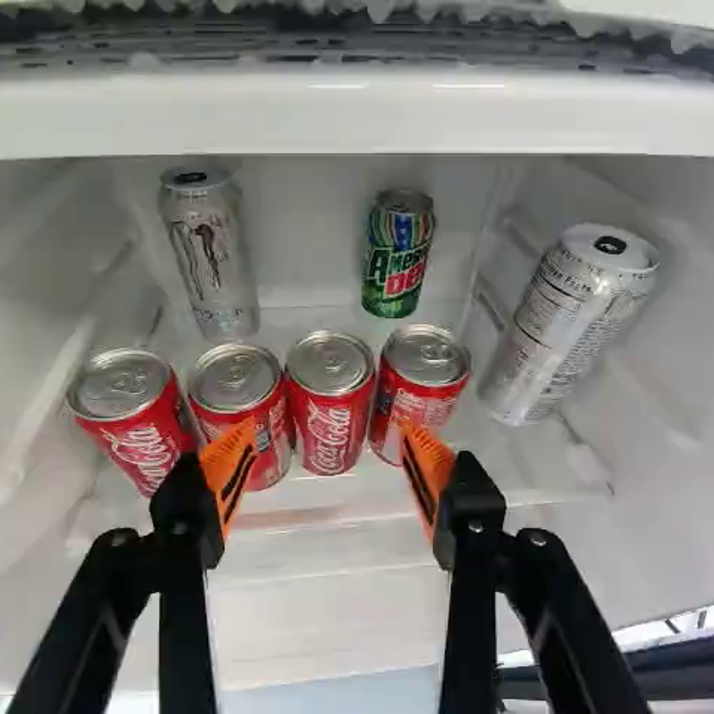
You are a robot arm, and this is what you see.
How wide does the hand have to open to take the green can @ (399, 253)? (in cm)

Roughly 6.4 cm.

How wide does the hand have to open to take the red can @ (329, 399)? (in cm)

Roughly 5.1 cm.

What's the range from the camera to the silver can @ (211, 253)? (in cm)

Roughly 29.3 cm.

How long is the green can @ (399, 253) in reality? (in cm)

Roughly 12.7 cm.

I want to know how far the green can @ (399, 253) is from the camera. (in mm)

Roughly 339 mm.

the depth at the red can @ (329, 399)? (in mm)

Roughly 208 mm.

